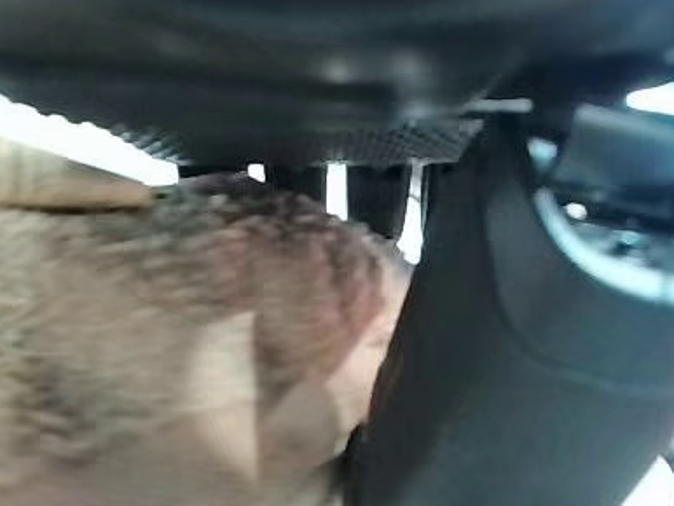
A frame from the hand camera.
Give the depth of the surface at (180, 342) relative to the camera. roughly 8.4 centimetres
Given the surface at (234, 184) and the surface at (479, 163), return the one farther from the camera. the surface at (234, 184)
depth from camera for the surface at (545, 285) roughly 5.4 centimetres
